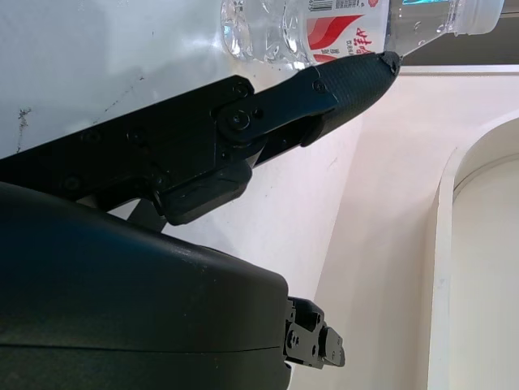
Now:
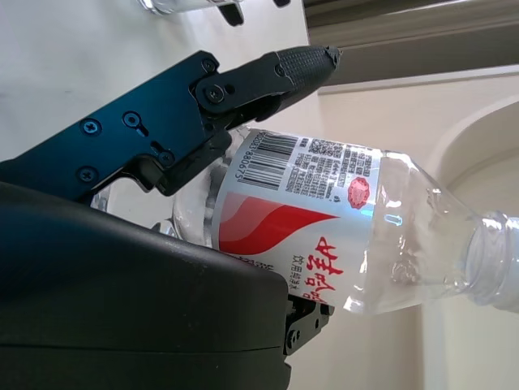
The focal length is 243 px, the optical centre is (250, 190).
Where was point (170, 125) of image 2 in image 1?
moved
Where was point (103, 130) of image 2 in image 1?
on the gripper
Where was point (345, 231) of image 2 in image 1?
out of view
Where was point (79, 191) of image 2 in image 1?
on the gripper
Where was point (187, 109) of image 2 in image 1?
moved
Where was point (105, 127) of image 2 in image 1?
on the gripper
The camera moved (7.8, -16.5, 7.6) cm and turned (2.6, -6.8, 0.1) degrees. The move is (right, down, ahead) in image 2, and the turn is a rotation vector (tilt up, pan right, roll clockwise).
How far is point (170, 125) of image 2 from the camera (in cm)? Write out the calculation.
In image 1: it moved, so can't triangulate
Depth ≈ 7.3 cm
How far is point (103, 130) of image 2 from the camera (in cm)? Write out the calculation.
In image 1: it moves with the camera, so can't triangulate
Depth ≈ 6.6 cm
